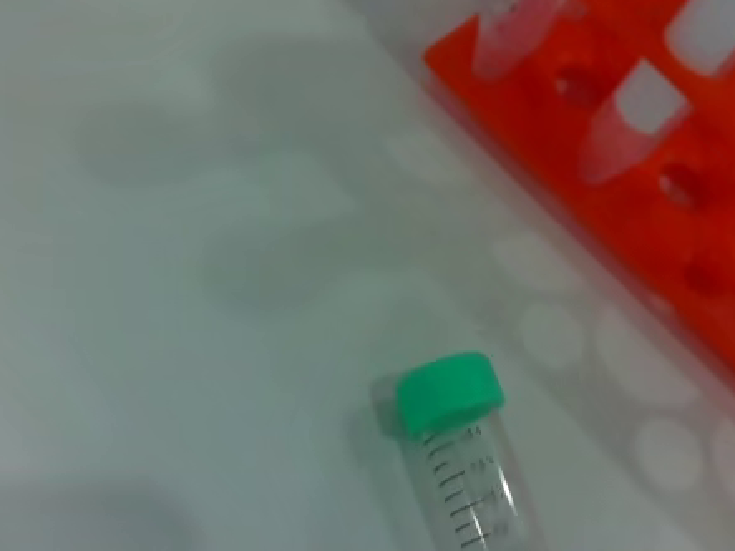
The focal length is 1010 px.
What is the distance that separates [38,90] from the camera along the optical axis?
8.47 inches

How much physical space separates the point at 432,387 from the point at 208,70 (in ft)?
0.300

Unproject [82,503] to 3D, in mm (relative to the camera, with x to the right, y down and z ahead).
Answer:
(-51, 41, 179)

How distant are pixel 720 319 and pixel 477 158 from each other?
6.7 centimetres

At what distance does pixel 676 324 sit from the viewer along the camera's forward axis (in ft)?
0.781

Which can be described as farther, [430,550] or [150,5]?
[150,5]

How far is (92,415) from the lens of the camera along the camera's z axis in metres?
0.187

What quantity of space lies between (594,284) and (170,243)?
0.098m

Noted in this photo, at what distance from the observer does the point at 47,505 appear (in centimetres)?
17.7

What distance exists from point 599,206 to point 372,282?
0.059 meters

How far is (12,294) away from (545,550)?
0.379 ft

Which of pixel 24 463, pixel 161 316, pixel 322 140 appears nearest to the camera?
pixel 24 463

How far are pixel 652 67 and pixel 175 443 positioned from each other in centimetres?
11.7

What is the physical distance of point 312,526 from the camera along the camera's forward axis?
190 mm

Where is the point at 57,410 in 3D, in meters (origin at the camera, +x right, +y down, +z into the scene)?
(-0.057, 0.025, 0.185)

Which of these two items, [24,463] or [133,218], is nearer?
[24,463]

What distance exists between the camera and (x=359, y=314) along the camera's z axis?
0.702 ft

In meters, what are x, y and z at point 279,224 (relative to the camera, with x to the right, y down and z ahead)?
(-0.019, -0.011, 0.218)

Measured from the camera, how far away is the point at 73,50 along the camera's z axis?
0.729 ft

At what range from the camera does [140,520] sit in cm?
18.1

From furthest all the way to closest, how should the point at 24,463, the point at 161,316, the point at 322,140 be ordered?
the point at 322,140 → the point at 161,316 → the point at 24,463

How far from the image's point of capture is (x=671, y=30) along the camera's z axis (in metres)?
0.200

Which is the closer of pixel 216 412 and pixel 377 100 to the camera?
pixel 216 412
